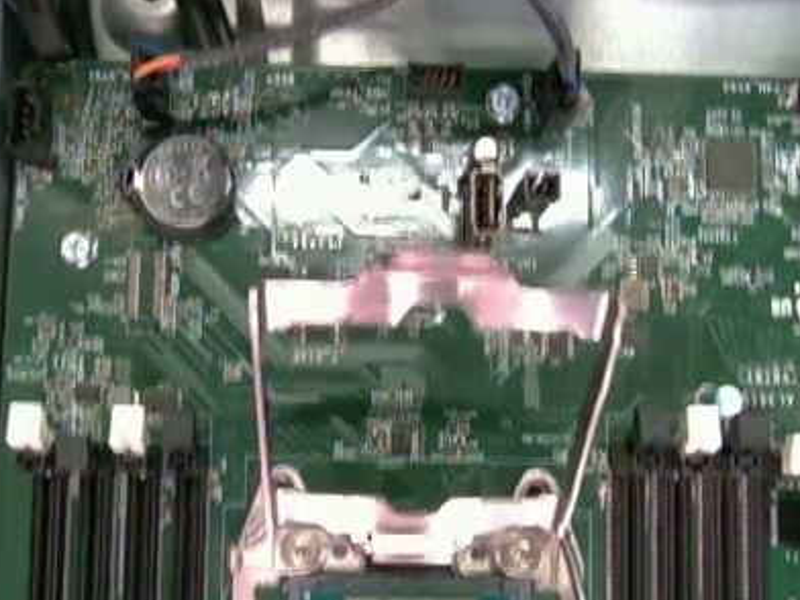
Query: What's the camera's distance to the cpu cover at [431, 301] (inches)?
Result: 6.9
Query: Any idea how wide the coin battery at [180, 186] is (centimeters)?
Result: 2.3
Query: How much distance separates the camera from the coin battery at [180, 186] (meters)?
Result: 0.175
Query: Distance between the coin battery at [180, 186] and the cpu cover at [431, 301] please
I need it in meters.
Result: 0.060
